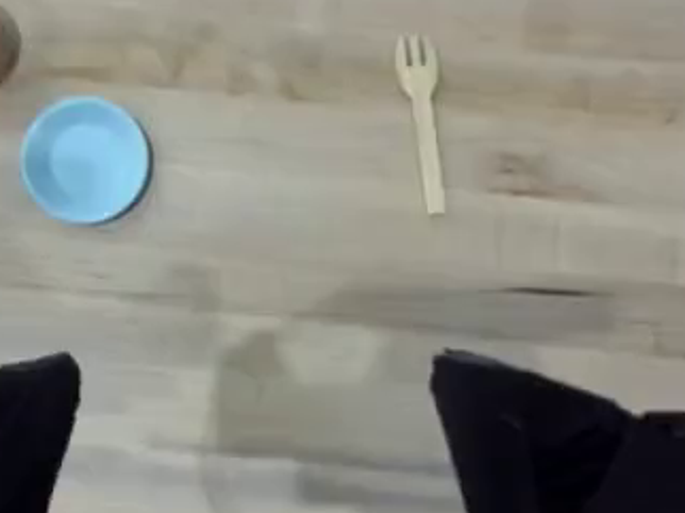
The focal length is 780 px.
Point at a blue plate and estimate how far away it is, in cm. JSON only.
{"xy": [86, 147], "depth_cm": 48.8}
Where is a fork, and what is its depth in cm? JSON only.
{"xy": [418, 56], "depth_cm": 48.9}
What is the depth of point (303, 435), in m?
0.49
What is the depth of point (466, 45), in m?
0.49
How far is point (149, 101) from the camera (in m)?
0.49
